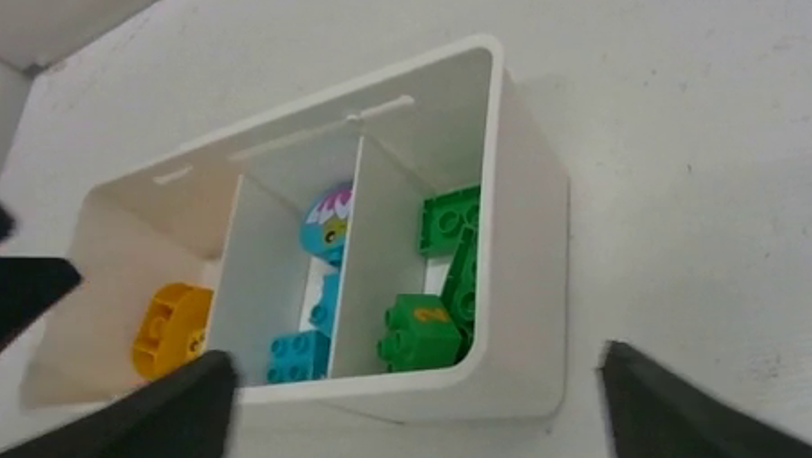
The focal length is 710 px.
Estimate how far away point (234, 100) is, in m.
0.55
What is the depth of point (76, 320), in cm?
41.1
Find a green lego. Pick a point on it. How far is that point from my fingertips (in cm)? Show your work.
Where the fingertips would meet: at (417, 362), depth ≈ 14.9 cm
Green lego: at (422, 341), depth ≈ 28.1 cm
Ahead = object depth − fingertip depth = 28.1 − 14.9 = 13.2 cm
Right of the fingertips ≈ -0.3 cm
Down from the fingertips ≈ 0.9 cm
Total distance = √(ahead² + right² + down²) = √(13.2² + (-0.3)² + 0.9²) = 13.2 cm
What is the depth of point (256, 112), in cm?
52.9
